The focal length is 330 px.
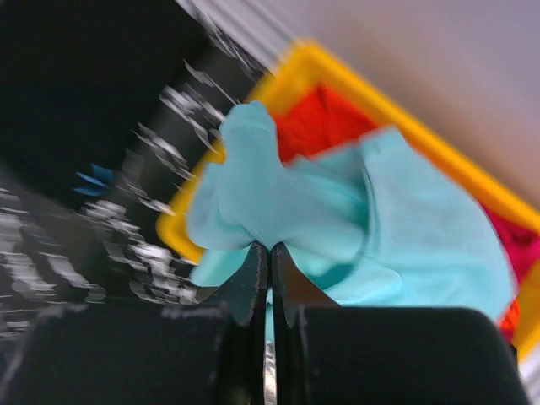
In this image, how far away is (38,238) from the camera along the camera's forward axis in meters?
0.434

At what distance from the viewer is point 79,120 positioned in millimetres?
403

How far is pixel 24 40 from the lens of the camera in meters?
0.408

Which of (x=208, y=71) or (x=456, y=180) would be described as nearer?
(x=456, y=180)

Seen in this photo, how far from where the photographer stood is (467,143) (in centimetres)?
35.5

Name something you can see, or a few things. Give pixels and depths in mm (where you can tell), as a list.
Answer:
- orange t-shirt (325, 118): 368 mm
- light teal t-shirt (337, 219)
- magenta t-shirt (521, 251): 350 mm
- yellow bin (312, 59): 343 mm

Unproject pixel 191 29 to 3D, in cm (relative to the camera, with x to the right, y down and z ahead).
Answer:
(-9.9, -21.2, 39.4)

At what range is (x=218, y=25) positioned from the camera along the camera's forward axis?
0.407 meters

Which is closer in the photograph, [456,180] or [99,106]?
[456,180]

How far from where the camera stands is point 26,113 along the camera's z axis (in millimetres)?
403

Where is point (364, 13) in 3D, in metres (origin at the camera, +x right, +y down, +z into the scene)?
(0.100, -0.209, 0.356)

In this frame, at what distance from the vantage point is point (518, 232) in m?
0.351

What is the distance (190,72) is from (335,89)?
0.581ft

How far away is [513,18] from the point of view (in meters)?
0.344

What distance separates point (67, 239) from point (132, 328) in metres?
0.475

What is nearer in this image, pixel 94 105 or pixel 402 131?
pixel 402 131

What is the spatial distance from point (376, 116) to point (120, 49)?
31.8 cm

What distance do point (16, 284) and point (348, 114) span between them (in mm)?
478
